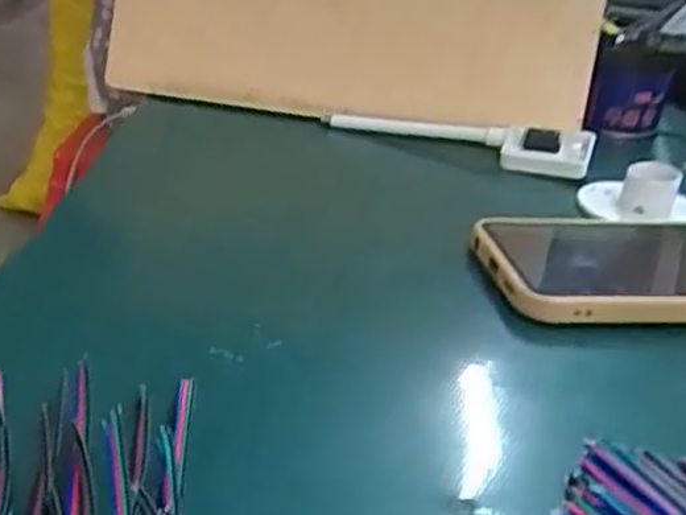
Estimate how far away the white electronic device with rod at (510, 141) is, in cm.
54.0
